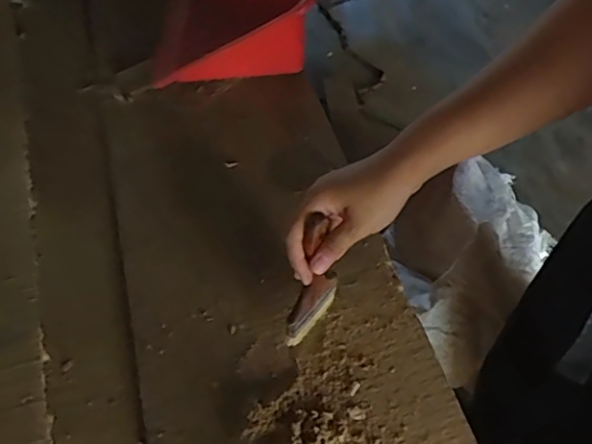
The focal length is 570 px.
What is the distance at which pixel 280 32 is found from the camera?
2.434 feet

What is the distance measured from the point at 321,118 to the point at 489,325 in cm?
39.5

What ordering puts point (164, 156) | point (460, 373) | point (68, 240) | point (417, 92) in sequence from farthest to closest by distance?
point (417, 92) > point (460, 373) > point (164, 156) > point (68, 240)

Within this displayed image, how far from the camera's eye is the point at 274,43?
759 millimetres

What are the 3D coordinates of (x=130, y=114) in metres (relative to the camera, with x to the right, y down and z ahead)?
(-0.235, -0.152, 0.805)

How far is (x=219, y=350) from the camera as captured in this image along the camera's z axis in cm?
60.5

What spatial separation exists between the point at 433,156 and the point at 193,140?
0.42 meters

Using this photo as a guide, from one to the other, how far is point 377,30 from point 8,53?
1.19m

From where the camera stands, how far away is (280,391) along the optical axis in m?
0.57

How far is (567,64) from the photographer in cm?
38.6

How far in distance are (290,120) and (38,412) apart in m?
0.47

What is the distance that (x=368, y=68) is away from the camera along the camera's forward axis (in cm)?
167.8

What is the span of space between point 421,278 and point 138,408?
1.923 ft

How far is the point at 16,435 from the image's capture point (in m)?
0.51

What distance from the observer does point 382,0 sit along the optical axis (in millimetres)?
1892

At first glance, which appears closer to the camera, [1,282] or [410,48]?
[1,282]

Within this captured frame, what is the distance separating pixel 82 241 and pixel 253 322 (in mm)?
238

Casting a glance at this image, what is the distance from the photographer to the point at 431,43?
5.910 ft

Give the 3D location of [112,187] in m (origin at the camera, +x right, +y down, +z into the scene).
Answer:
(-0.236, -0.044, 0.732)

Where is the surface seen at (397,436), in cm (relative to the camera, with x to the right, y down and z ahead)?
(9.8, 20.7, 54.7)

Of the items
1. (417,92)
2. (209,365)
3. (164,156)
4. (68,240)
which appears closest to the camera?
(209,365)

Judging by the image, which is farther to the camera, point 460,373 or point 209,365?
point 460,373
